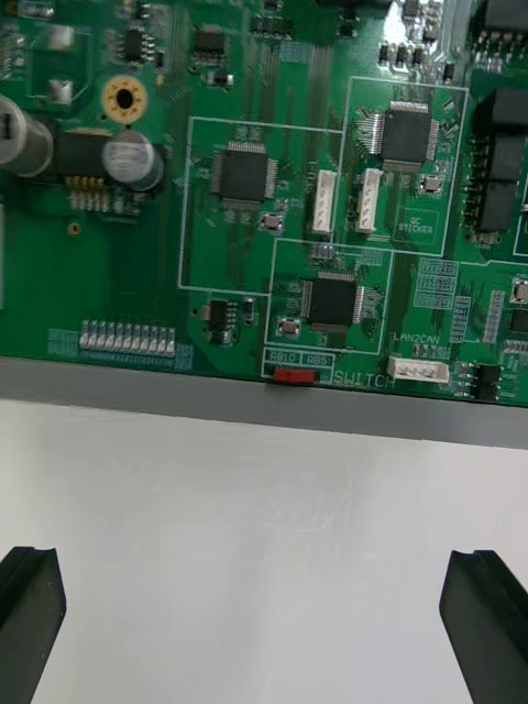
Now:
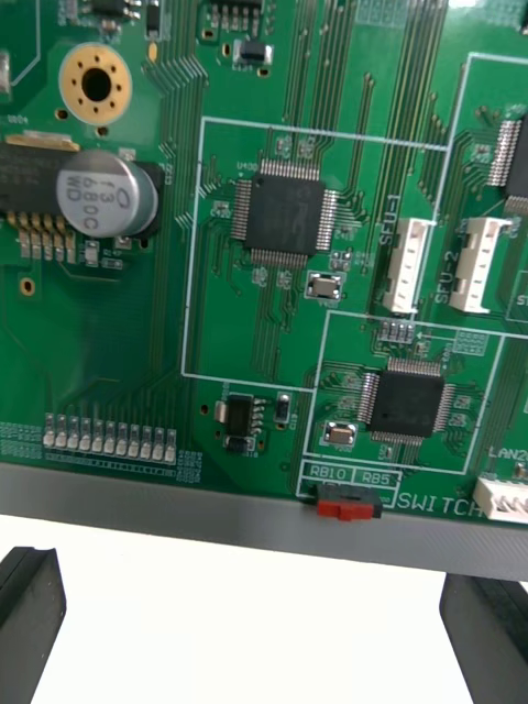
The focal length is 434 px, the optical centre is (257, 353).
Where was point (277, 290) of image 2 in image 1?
[241, 225]
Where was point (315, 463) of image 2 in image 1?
[273, 350]
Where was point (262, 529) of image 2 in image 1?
[238, 406]
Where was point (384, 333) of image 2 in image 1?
[313, 252]
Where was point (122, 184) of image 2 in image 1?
[144, 149]
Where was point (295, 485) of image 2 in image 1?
[260, 368]
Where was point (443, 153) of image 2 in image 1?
[341, 135]
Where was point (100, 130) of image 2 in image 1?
[126, 125]
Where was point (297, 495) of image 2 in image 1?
[262, 376]
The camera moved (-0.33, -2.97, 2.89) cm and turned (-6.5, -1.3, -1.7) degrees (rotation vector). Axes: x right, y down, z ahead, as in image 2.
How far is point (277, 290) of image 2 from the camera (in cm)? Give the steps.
In image 1: (241, 225)
Lens distortion: small
Without the rotation = (241, 225) rotated by (6.5, 1.3, 1.7) degrees = (255, 169)
Shift in y = 169 - 290 = -121 px
Pixels from centre = 169 - 353 = -184 px
Depth = (focal length * move down - pixels from centre * move ahead) / shift = (434 * (-2.97) - (-184) * 2.89) / (-121) = (-1288.98 - (-531.76)) / (-121) = -757.22 / (-121) = 6.3 cm
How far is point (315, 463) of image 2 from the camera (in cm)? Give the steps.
In image 1: (273, 350)
Lens distortion: small
Without the rotation = (273, 350) rotated by (6.5, 1.3, 1.7) degrees = (284, 301)
Shift in y = 301 - 463 = -162 px
Pixels from centre = 301 - 353 = -52 px
Depth = (focal length * move down - pixels from centre * move ahead) / shift = (434 * (-2.97) - (-52) * 2.89) / (-162) = (-1288.98 - (-150.28)) / (-162) = -1138.7 / (-162) = 7.0 cm
